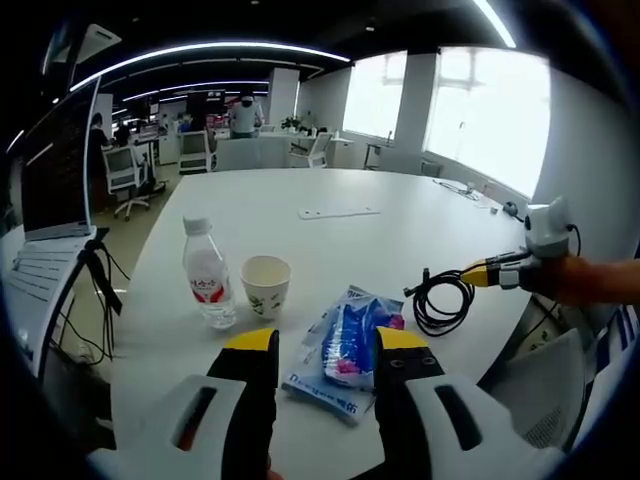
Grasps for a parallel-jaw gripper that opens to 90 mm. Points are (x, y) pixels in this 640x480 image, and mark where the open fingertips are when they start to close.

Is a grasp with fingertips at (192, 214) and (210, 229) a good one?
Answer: No

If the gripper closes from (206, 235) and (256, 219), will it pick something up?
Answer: No

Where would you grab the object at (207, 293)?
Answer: [[176, 247], [224, 237]]

